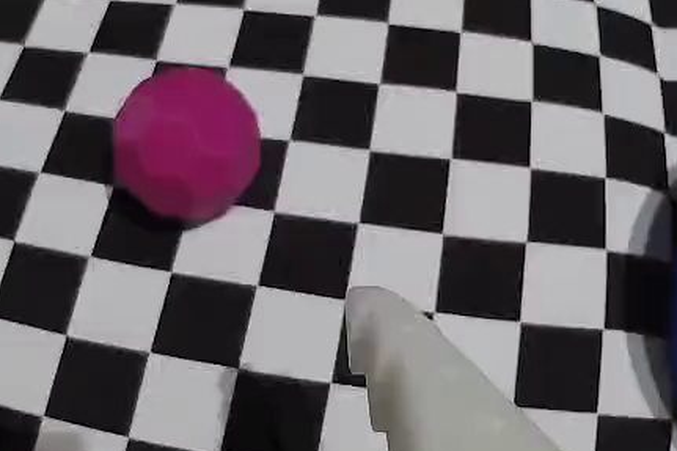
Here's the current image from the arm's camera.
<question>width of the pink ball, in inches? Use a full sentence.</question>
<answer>The pink ball is roughly 1.3 in across.</answer>
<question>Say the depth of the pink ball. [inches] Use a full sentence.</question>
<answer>Judging by eye, the pink ball is 7.1 in from the camera.</answer>
